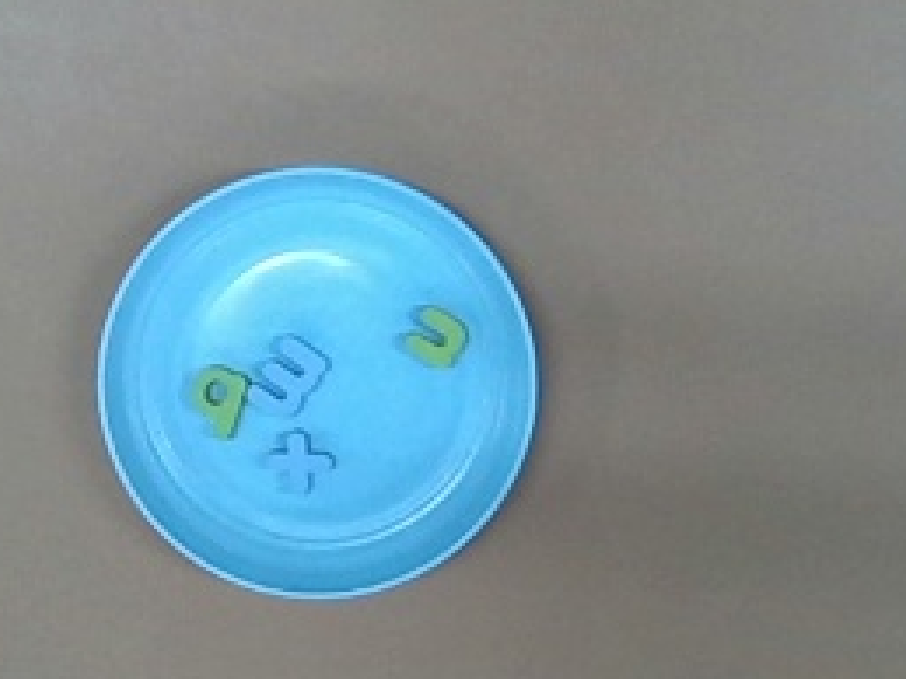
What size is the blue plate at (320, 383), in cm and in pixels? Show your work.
Actual size ≈ 20.0 cm
Edge pixels: (99, 383), (536, 383)
Apparent size = 536 - 99 = 437 px
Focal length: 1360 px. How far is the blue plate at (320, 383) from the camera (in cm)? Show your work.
Depth = focal length · actual size / apparent size = 1360 · 20.0 / 437 = 62.2 cm
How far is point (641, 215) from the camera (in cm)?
63.5
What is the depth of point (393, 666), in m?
0.66
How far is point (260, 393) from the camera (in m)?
0.64
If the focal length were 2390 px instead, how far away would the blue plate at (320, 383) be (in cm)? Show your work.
Depth = focal length · actual size / apparent size = 2390 · 20.0 / 437 = 109.4 cm
